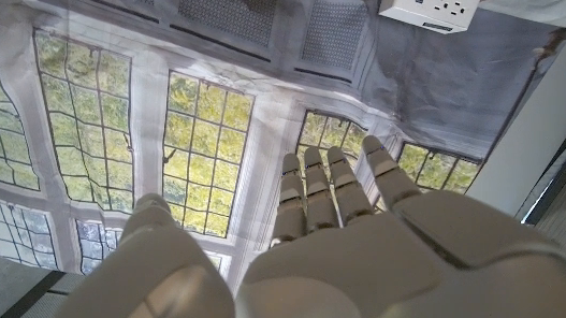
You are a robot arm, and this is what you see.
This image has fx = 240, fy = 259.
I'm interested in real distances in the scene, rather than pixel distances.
the spot at x=530, y=59 ↔ the spot at x=146, y=91 distance - 720mm
farther target (the spot at x=539, y=124, the spot at x=146, y=91) - the spot at x=539, y=124
depth of the spot at x=441, y=91 - 506mm
measured depth of the spot at x=74, y=51 - 447mm
line length the spot at x=539, y=124 to the spot at x=22, y=256 - 2212mm
viewer distance to the spot at x=530, y=59 - 446mm
3D distance between the spot at x=74, y=51 and the spot at x=441, y=91 - 712mm
far object the spot at x=22, y=256 vs the spot at x=106, y=157 - the spot at x=22, y=256
